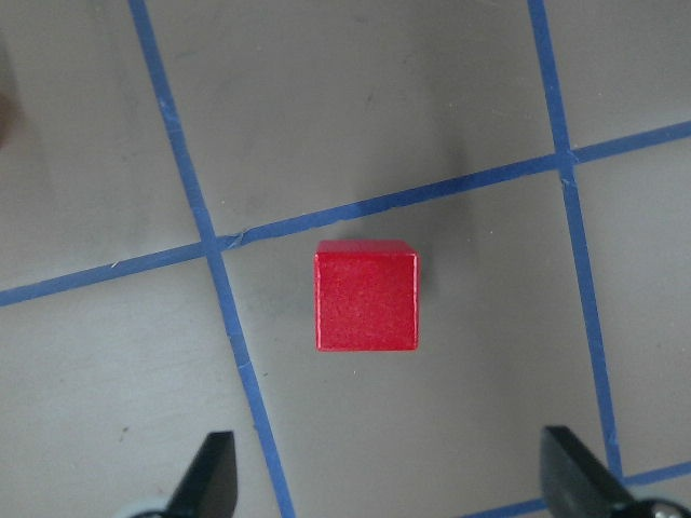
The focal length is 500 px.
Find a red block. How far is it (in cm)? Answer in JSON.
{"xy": [365, 280], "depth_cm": 23.9}
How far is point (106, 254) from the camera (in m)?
0.327
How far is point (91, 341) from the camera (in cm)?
33.6
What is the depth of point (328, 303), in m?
0.241
